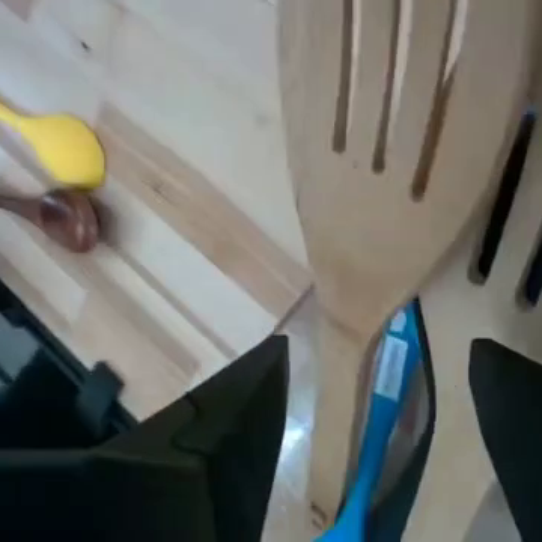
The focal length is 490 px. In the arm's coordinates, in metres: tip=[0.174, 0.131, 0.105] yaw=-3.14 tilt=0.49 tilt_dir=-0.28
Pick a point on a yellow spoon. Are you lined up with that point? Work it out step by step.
Yellow spoon: at (60, 137)
Going straight down, the gripper lands at: (413, 327)
Error right in the picture ≈ -0.260 m
Error up in the picture ≈ 0.055 m
Picture right, in the arm's axes = (cos(yaw), sin(yaw)) = (cos(-3.14), sin(-3.14)) = (-1.000, -0.002)
Picture up, in the arm's axes = (-sin(yaw), cos(yaw)) = (0.002, -1.000)
Move = error right × picture right + error up × picture up = -0.260 × (-1.000, -0.002) + 0.055 × (0.002, -1.000) = (0.260, -0.054) m
New position = tip + move = (0.174, 0.131) + (0.260, -0.054) = (0.434, 0.077) m
Distance to move = √(0.260² + (-0.054)²) = 0.266 m
Lined up (within 0.02 m)? 0.266 ≥ 0.02, so no
